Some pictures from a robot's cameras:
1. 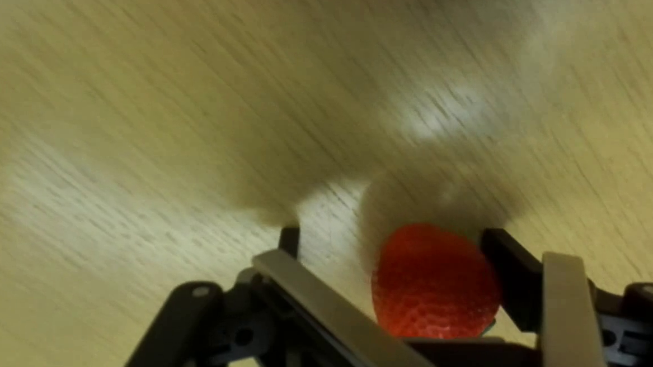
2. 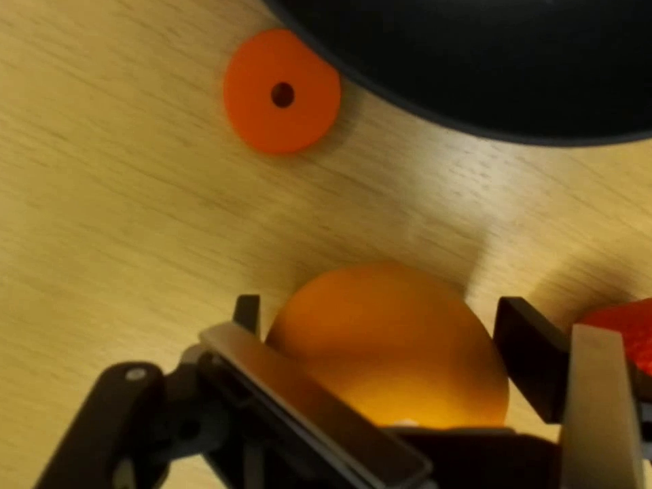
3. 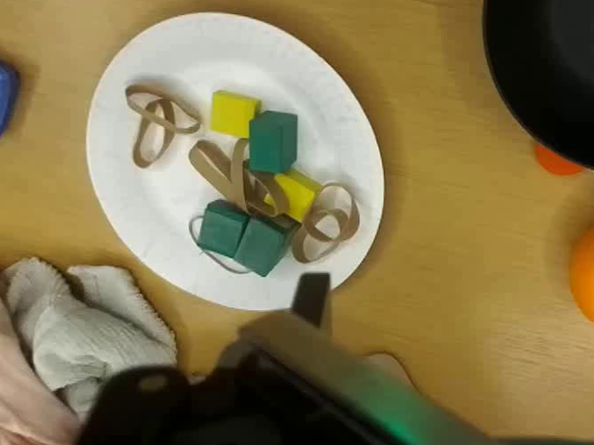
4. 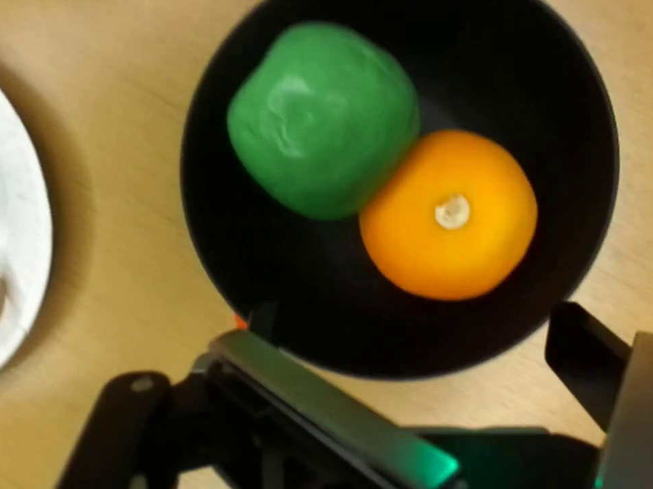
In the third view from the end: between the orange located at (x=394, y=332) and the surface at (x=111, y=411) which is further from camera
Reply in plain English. The orange located at (x=394, y=332) is further.
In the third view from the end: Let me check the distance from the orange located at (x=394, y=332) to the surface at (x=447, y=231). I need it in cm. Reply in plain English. My estimate is 5.5 cm.
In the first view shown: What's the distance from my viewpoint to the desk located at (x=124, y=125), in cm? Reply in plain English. Approximately 14.2 cm.
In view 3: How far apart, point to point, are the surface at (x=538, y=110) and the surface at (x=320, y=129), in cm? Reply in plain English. Best guess: 16.5 cm.
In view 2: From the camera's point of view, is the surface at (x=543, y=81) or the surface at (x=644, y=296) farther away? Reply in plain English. The surface at (x=644, y=296) is further away.
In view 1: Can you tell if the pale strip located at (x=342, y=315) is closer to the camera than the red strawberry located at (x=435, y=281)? yes
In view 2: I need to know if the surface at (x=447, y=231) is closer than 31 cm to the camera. yes
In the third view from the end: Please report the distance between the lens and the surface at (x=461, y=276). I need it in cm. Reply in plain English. The surface at (x=461, y=276) sits about 18.5 cm away.
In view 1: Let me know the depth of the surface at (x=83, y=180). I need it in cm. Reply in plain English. It's roughly 14.9 cm from the lens.
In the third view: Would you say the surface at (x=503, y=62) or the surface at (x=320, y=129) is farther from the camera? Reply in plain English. It would be the surface at (x=320, y=129).
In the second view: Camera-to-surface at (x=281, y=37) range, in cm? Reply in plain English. I'd estimate 14.8 cm.
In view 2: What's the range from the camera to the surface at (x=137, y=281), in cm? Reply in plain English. 17.9 cm.
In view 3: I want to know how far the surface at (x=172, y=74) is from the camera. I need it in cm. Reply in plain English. Estimated at 49.7 cm.
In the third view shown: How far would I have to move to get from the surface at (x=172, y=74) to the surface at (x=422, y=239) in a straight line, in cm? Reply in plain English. ~22.3 cm
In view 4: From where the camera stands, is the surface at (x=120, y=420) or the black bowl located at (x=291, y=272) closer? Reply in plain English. The surface at (x=120, y=420).
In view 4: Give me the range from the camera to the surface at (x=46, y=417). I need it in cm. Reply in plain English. Somewhere near 30.9 cm.
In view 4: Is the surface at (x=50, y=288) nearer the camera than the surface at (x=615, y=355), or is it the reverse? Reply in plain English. The surface at (x=615, y=355), I think.
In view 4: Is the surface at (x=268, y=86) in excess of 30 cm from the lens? no
